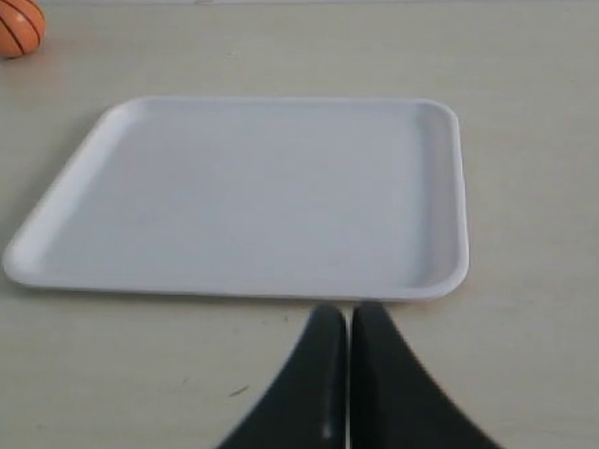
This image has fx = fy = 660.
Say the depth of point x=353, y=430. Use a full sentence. The distance between the camera and point x=353, y=430 comes out to 10.1 cm.
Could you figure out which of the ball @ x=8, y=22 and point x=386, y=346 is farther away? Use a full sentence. Ranking the ball @ x=8, y=22 and point x=386, y=346 by depth, the farther comes out as the ball @ x=8, y=22.
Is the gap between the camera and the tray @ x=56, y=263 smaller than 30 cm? No.
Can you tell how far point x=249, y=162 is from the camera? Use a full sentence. The estimated depth of point x=249, y=162 from the camera is 45.2 cm.
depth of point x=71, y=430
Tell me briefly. From the lens, point x=71, y=430 is about 31.3 cm away.
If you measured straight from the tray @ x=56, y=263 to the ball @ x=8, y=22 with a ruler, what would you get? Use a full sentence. As the crow flies, the tray @ x=56, y=263 to the ball @ x=8, y=22 is 28.3 cm.
